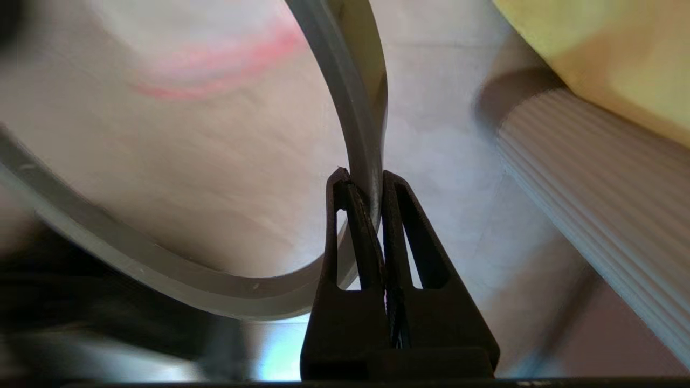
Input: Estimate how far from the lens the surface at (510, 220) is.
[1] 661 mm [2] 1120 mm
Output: [1]
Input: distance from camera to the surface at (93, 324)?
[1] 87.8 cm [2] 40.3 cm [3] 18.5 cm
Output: [2]
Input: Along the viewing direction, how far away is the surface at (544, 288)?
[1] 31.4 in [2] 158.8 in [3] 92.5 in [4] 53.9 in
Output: [1]
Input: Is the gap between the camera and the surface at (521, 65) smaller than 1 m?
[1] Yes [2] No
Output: [1]
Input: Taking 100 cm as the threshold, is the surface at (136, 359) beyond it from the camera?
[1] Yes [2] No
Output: [2]
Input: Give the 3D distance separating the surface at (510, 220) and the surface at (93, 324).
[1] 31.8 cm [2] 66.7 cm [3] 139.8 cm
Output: [2]
